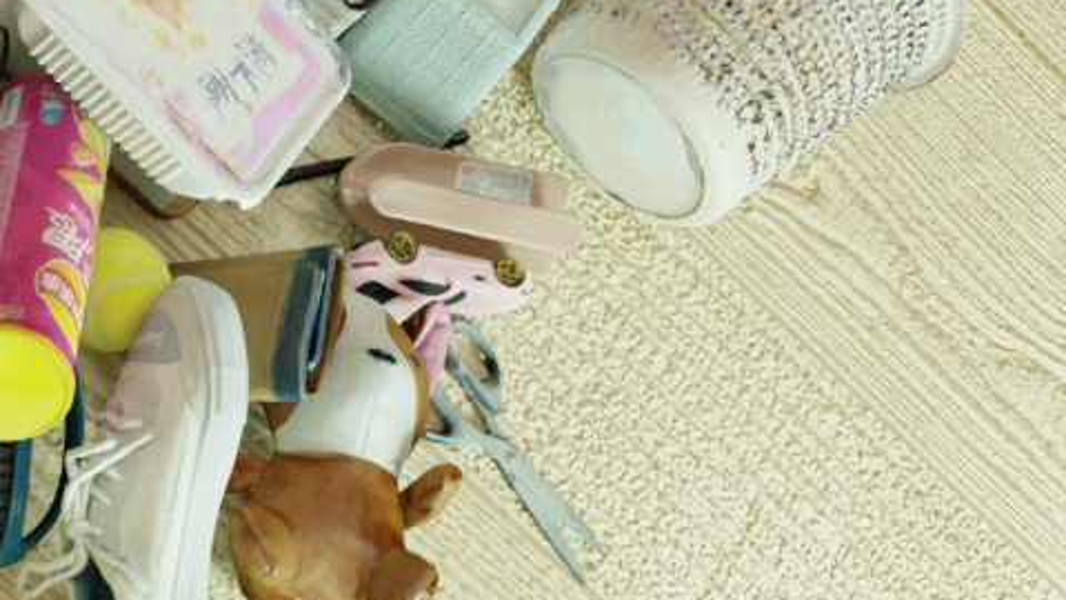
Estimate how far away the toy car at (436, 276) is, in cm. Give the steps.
Opposite edges: (345, 277), (527, 272)
Actual size across the view: about 10.6 cm
Size in pixels = sqrt((527 - 345)^2 + (277 - 272)^2) = 182 px
Focal length: about 2040 px
Depth = focal length * actual size / size in pixels = 2040 * 10.6 / 182 = 118.8 cm
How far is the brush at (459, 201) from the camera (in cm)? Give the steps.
Opposite edges: (337, 178), (580, 235)
Actual size across the view: about 14.6 cm
Size in pixels = sqrt((580 - 337)^2 + (235 - 178)^2) = 250 px
Depth = focal length * actual size / size in pixels = 2040 * 14.6 / 250 = 119.1 cm
